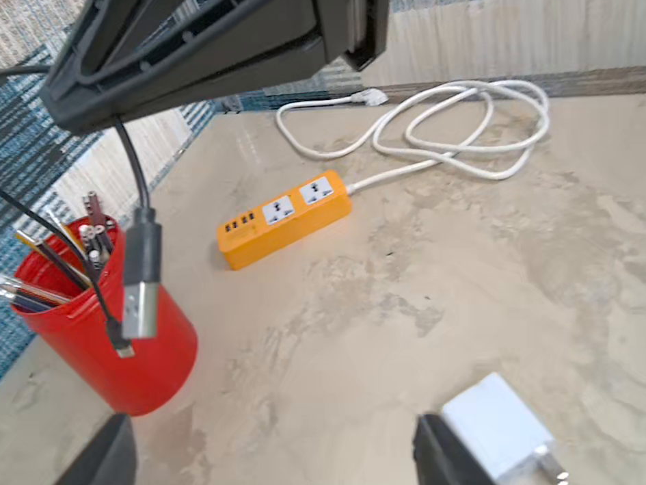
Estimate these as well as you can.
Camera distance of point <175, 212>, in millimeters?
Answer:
651 mm
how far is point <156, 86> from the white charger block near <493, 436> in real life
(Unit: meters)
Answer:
0.303 m
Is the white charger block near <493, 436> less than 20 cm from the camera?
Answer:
nope
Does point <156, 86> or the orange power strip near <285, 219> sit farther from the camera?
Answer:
the orange power strip near <285, 219>
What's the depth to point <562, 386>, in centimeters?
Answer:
36.4 cm
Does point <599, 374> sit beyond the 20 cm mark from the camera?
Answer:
yep
